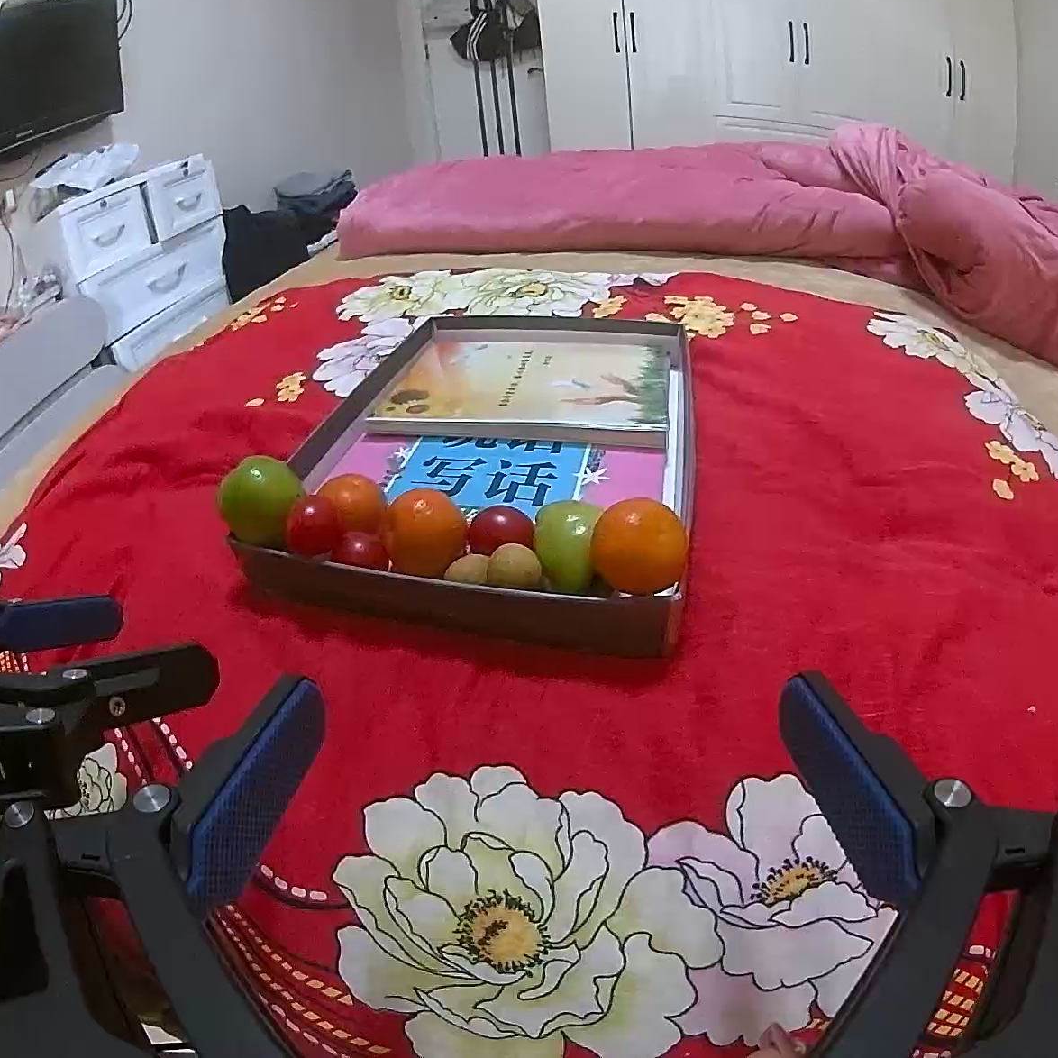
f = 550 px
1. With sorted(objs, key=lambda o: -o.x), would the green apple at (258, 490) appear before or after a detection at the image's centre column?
after
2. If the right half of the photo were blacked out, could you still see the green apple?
yes
